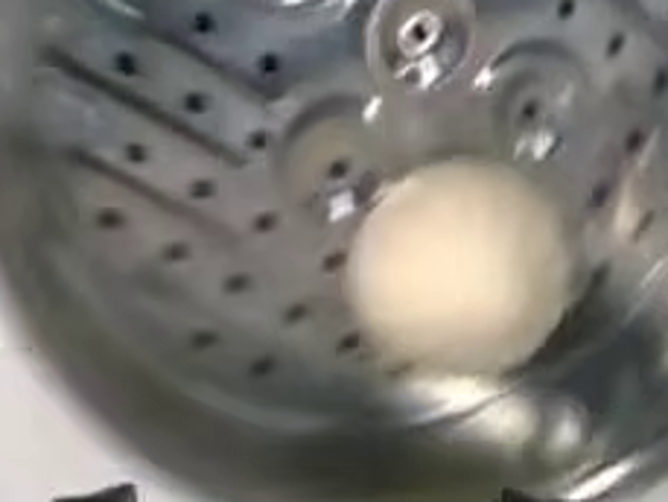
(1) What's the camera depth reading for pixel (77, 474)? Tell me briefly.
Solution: The depth is 49.3 centimetres.
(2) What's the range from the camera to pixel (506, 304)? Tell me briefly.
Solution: Roughly 31.5 centimetres.
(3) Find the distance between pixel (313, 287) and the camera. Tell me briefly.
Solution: 34.4 centimetres, roughly.
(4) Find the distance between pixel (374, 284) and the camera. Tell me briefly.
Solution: Pixel (374, 284) sits about 32.8 centimetres away.
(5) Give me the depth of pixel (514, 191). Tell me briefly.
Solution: Close to 32.1 centimetres.
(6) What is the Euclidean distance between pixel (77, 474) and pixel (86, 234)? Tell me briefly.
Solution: Just about 22.4 centimetres.
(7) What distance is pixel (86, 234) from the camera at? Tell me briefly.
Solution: I'd estimate 31.3 centimetres.
